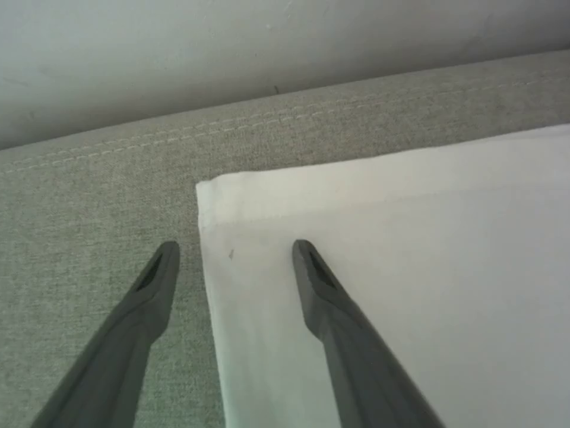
> Point x=512, y=409 to point x=421, y=197, how far (m)?
0.079 m
> Which object, point x=512, y=409 or point x=545, y=236, has more distance to the camera?
point x=545, y=236
> Estimate, in the real 3D scene, the distance from point x=489, y=170 to point x=142, y=206. (Unit: m)
0.151 m
> Estimate depth: point x=421, y=197. (Unit: m)
0.130 m
> Can you measure point x=545, y=236 to point x=38, y=276 (m)?
0.213 m
